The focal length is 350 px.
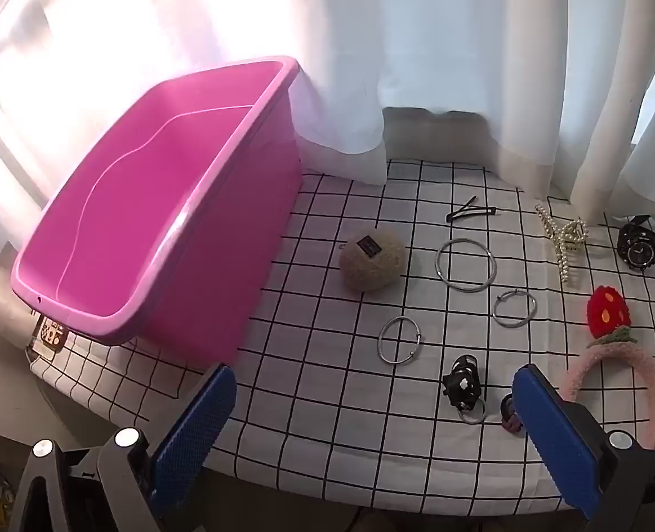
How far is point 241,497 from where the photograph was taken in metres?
0.914

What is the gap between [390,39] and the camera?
348mm

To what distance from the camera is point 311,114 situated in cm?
39.7

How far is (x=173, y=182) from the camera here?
495mm

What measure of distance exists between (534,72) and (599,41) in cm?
10.2

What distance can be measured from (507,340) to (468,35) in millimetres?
354

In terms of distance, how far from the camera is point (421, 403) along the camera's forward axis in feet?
1.007

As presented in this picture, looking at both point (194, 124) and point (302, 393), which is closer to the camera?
point (302, 393)

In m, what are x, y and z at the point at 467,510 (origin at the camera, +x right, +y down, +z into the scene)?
(0.122, 0.231, 0.244)

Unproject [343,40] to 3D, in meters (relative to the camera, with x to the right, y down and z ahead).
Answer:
(0.009, -0.224, 0.290)

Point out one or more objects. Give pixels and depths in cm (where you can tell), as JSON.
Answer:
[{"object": "fuzzy beige ball clip", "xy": [372, 261], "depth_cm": 35.8}, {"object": "black clip", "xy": [462, 388], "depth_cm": 27.8}, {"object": "large silver hoop", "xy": [466, 265]}, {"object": "black hairpin", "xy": [471, 213], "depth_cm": 41.4}, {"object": "pink bin", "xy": [161, 208], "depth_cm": 48.2}]

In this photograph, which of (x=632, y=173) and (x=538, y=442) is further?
(x=632, y=173)

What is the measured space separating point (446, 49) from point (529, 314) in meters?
0.329

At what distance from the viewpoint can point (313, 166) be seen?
498 mm

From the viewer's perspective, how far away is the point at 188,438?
81 mm

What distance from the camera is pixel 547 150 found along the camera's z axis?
1.087 feet

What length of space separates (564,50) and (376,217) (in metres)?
0.302

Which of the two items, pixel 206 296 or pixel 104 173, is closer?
pixel 206 296
